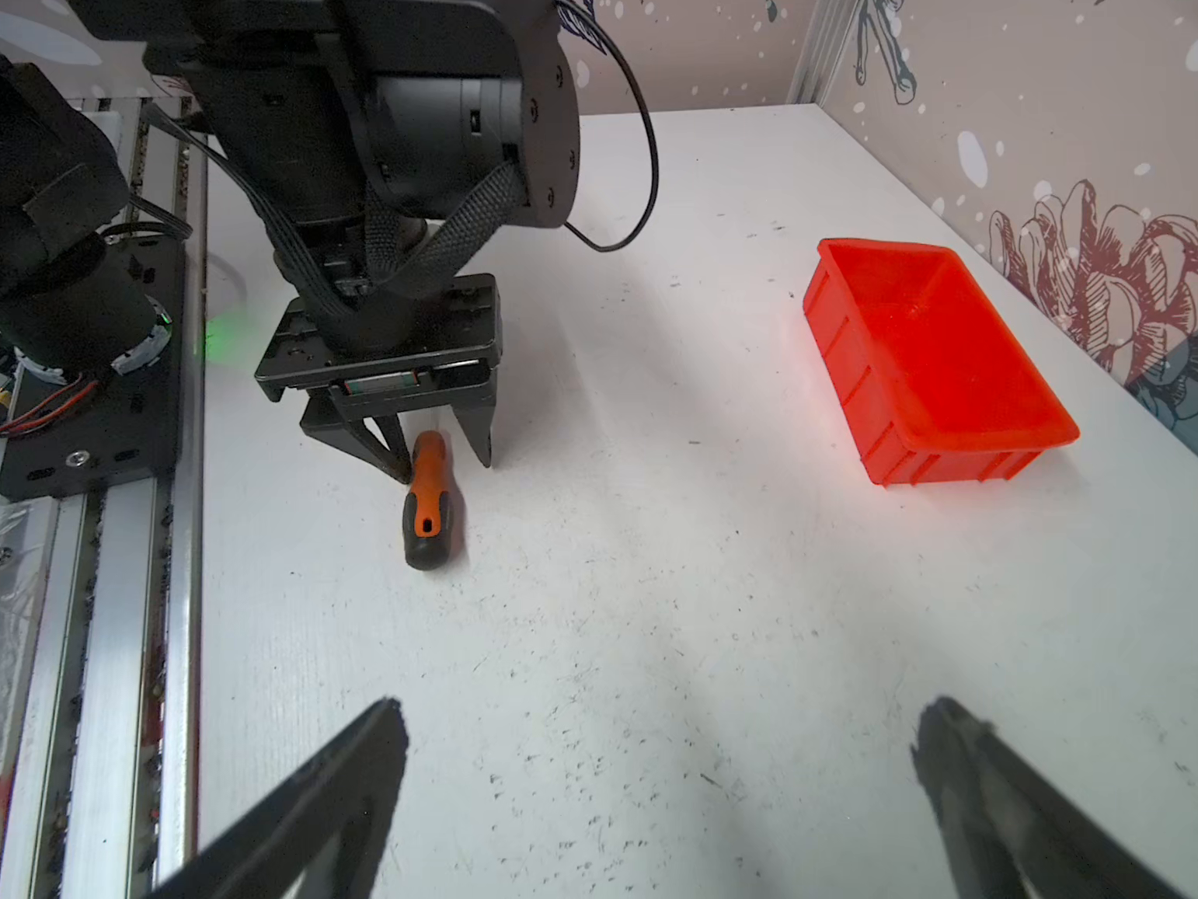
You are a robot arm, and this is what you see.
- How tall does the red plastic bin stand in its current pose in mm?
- It's 60 mm tall.
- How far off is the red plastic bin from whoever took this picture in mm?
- It's about 444 mm away.
